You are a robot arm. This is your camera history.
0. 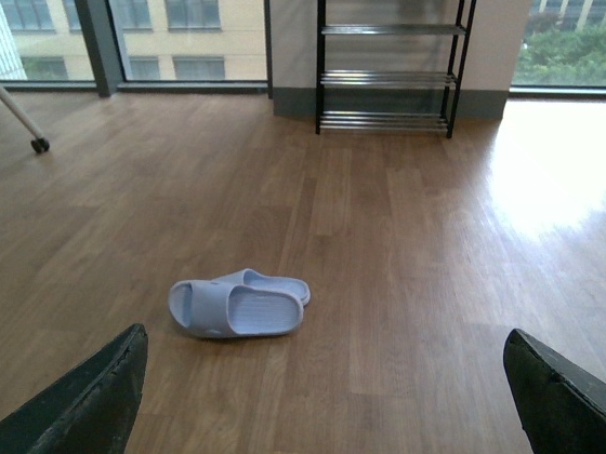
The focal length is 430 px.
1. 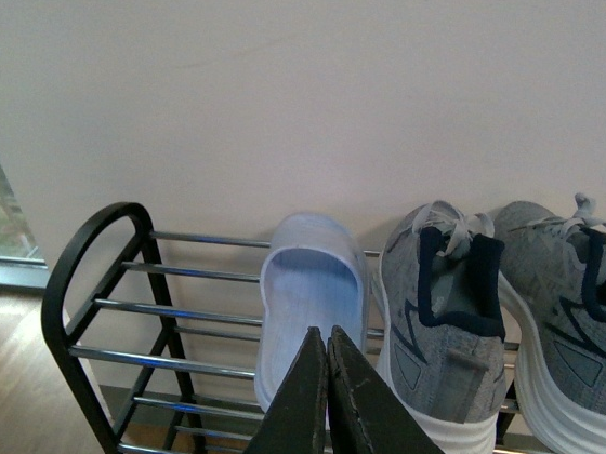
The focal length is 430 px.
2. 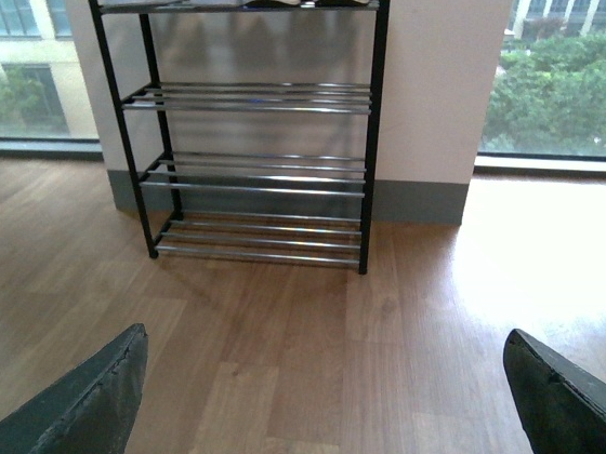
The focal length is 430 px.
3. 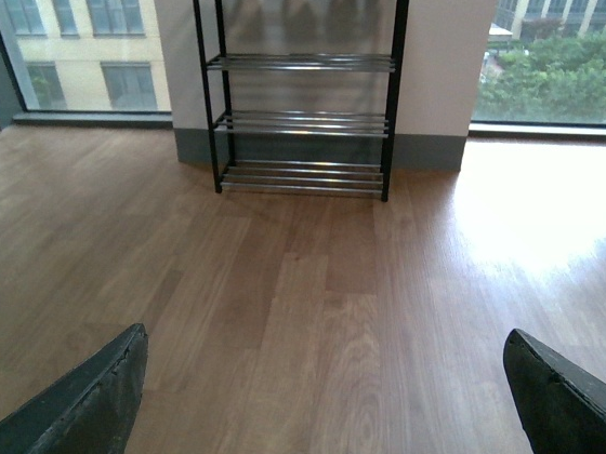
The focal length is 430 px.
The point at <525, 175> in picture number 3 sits 144.5 centimeters from the camera.
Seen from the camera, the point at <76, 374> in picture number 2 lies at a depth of 7.7 centimeters.
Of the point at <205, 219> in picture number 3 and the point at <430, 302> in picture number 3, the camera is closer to the point at <430, 302> in picture number 3.
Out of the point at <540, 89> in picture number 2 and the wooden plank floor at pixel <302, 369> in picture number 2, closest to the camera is the wooden plank floor at pixel <302, 369> in picture number 2.
